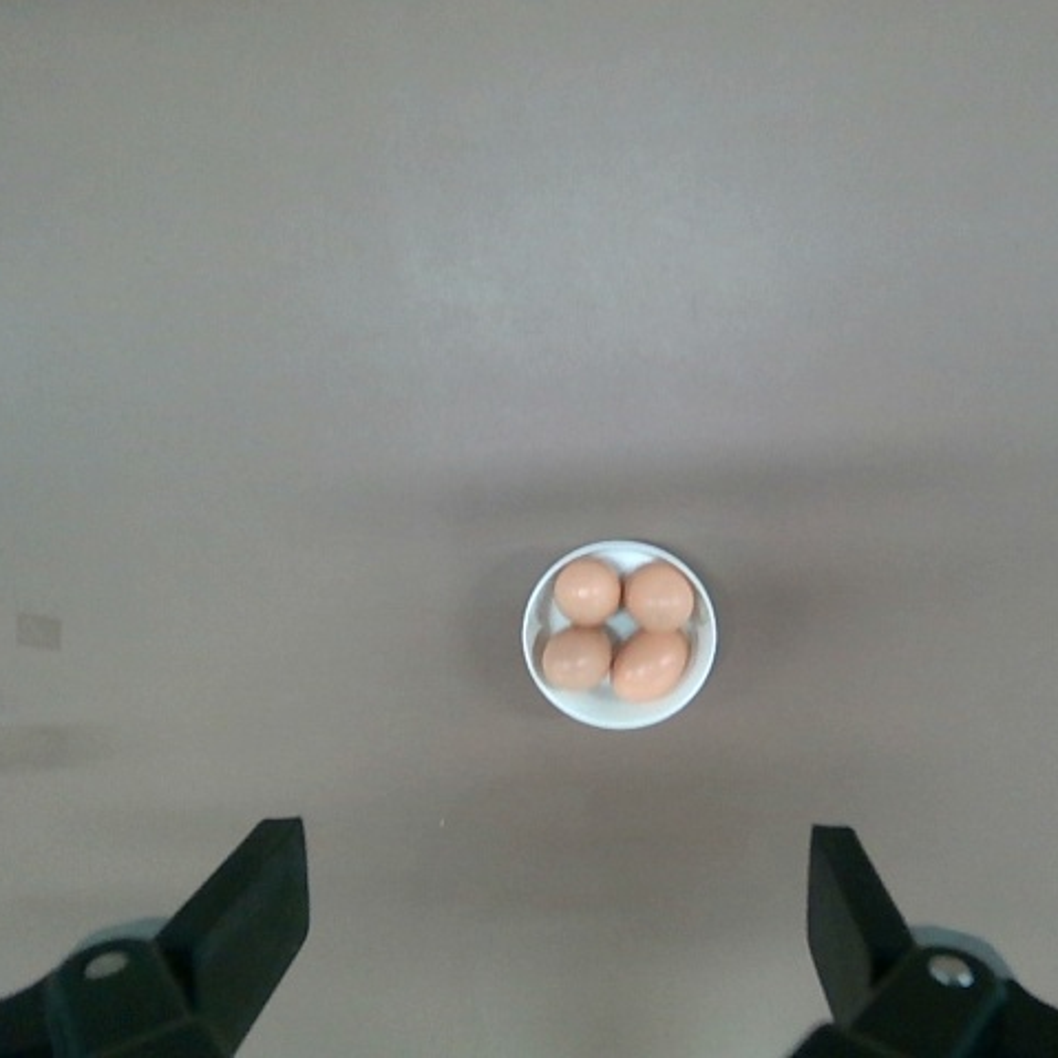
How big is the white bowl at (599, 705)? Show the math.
True size ≈ 12.0 cm
Edges: (524, 635), (716, 635)
Size in pixels = 716 − 524 = 192 px
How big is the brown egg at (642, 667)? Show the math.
True size ≈ 4.5 cm
Edges: (612, 667), (685, 667)
Size in pixels = 685 − 612 = 73 px
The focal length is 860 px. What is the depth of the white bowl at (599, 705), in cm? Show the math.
Depth = focal length × true size ÷ size in pixels = 860 × 12.0 ÷ 192 = 53.8 cm
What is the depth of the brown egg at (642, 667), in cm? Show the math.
Depth = focal length × true size ÷ size in pixels = 860 × 4.5 ÷ 73 = 53.0 cm
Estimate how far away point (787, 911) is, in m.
0.610
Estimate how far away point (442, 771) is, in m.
0.591
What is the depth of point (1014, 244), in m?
0.523
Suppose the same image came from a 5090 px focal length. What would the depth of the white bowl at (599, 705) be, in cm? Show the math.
Depth = focal length × true size ÷ size in pixels = 5090 × 12.0 ÷ 192 = 318.1 cm
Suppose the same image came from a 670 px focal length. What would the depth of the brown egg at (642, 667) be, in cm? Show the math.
Depth = focal length × true size ÷ size in pixels = 670 × 4.5 ÷ 73 = 41.3 cm
